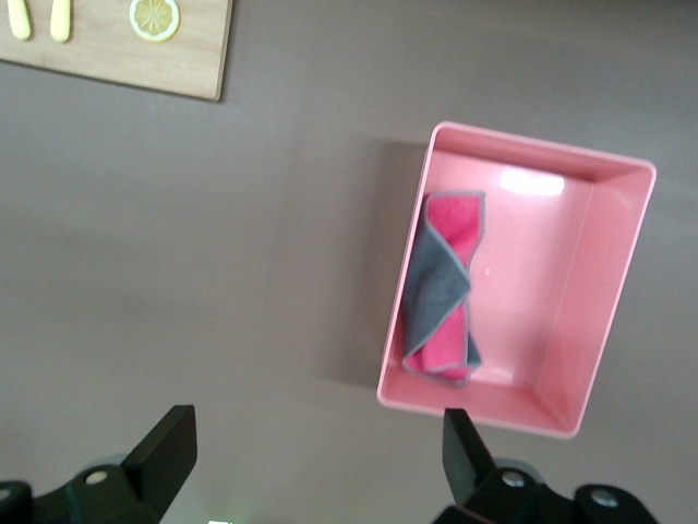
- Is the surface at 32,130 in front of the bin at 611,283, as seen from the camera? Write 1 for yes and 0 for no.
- 0
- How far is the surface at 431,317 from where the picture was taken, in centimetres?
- It's roughly 55 centimetres from the lens.
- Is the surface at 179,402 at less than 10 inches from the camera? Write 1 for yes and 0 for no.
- 0
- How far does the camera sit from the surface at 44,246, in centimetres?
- 58 centimetres, roughly.
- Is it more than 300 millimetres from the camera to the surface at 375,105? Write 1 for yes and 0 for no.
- 1
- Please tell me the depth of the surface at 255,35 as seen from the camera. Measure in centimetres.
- Close to 52 centimetres.
